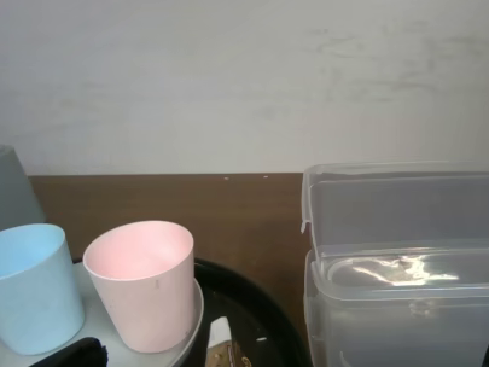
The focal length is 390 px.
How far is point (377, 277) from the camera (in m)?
0.383
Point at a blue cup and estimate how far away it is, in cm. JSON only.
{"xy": [30, 307], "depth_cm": 28.4}
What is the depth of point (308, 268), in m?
0.272
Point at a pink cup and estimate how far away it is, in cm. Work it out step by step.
Position in the image: (138, 258)
Edge pixels: (138, 222), (138, 350)
Size in pixels = 350 - 222 = 128 px
Real size ≈ 10.1 cm
Distance = focal length * real size / size in pixels = 390 * 10.1 / 128 = 30.8 cm
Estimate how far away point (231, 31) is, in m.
0.544
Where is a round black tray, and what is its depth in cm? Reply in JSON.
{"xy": [266, 336], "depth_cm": 32.2}
